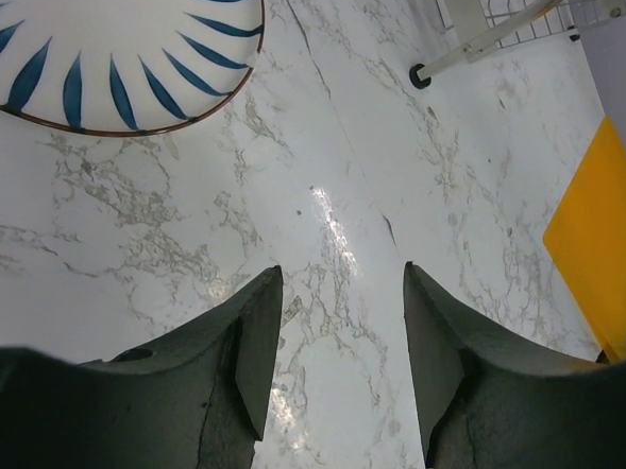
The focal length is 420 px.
<question>To slide the striped plate at 121,52 to the horizontal centre of the photo, which way should it move, right or left?</question>
<answer>Right</answer>
<question>Suppose the striped plate at 121,52 and a cup placed at the exact middle of the image trade positions. Which way does the striped plate at 121,52 travel, left or right?</question>
<answer>Right</answer>
